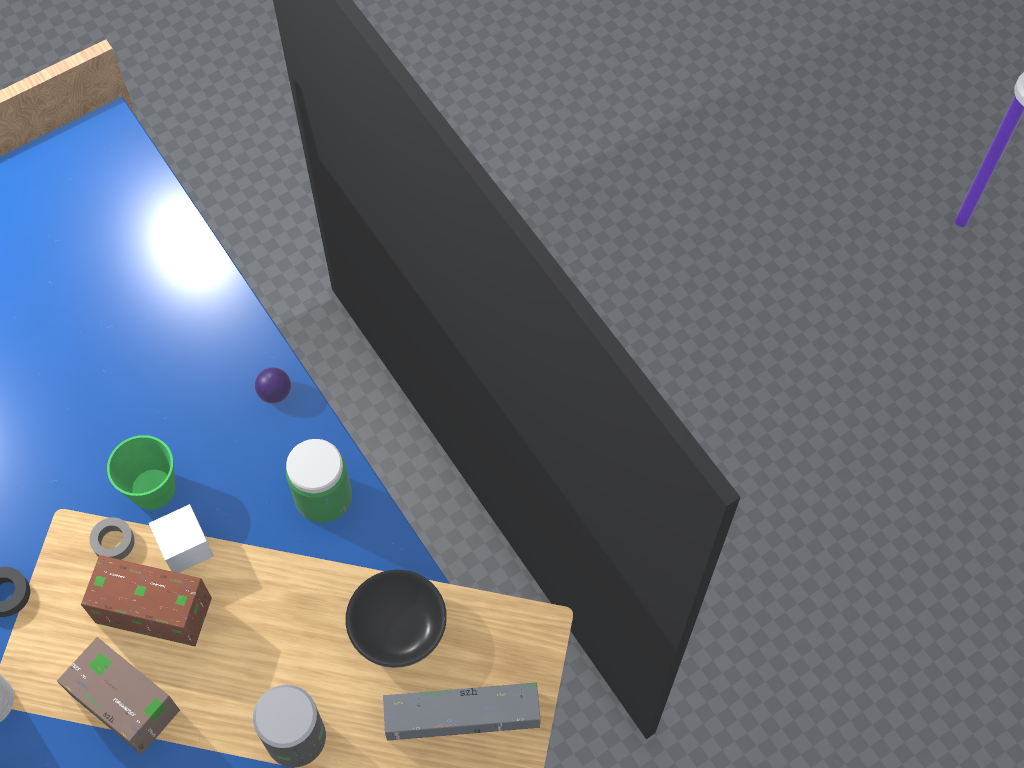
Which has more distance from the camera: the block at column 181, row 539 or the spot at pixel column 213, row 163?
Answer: the spot at pixel column 213, row 163
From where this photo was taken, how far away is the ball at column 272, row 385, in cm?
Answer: around 203 centimeters
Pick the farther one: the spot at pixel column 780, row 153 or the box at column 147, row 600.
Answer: the spot at pixel column 780, row 153
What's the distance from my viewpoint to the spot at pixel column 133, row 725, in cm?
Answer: around 180 centimeters
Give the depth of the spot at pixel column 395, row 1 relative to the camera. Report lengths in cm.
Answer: around 349 centimeters
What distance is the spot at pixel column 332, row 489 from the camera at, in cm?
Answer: around 191 centimeters
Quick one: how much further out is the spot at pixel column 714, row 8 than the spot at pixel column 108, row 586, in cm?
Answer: around 161 centimeters
